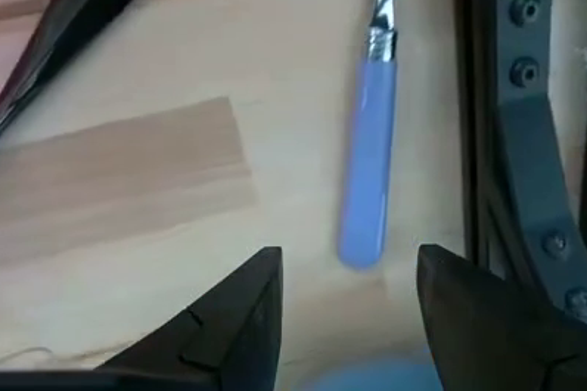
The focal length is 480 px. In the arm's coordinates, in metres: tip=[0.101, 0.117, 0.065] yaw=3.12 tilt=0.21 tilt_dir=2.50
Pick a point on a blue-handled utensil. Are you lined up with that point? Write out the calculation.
Blue-handled utensil: at (373, 132)
Spot straight below the gripper: (309, 145)
Offset right in the image ≈ 0.023 m
Offset up in the image ≈ 0.005 m
Image right, in the arm's axes = (cos(yaw), sin(yaw)) = (cos(3.12), sin(3.12)) = (-1.000, 0.022)
Image up, in the arm's axes = (-sin(yaw), cos(yaw)) = (-0.022, -1.000)
Move = offset right × image right + offset up × image up = 0.023 × (-1.000, 0.022) + 0.005 × (-0.022, -1.000) = (-0.023, -0.004) m
Target = tip + move = (0.101, 0.117) + (-0.023, -0.004) = (0.078, 0.113) m
Length of the move = √((-0.023)² + (-0.004)²) = 0.023 m
Lined up (within 0.02 m)? 0.023 ≥ 0.02, so no
